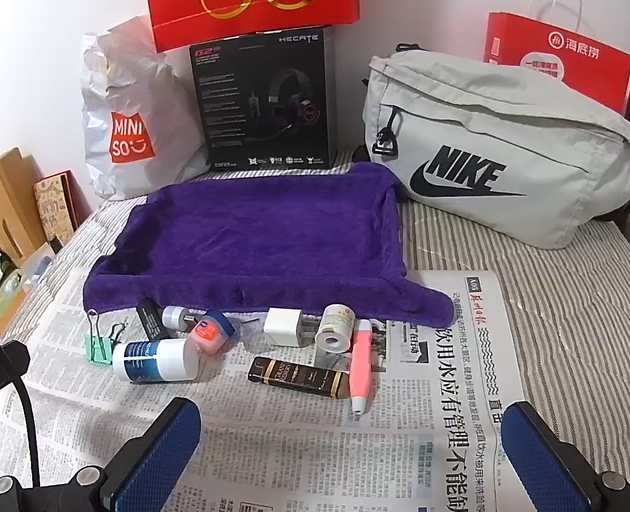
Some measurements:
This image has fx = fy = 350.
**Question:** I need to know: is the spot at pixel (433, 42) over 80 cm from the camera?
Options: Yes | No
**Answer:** No

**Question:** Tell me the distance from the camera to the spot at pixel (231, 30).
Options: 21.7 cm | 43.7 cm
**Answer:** 43.7 cm

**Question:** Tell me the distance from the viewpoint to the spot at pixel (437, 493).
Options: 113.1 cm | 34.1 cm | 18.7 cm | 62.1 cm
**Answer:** 18.7 cm

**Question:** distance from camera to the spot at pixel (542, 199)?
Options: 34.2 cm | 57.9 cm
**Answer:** 34.2 cm

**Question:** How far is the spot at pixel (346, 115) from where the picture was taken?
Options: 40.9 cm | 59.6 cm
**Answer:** 59.6 cm

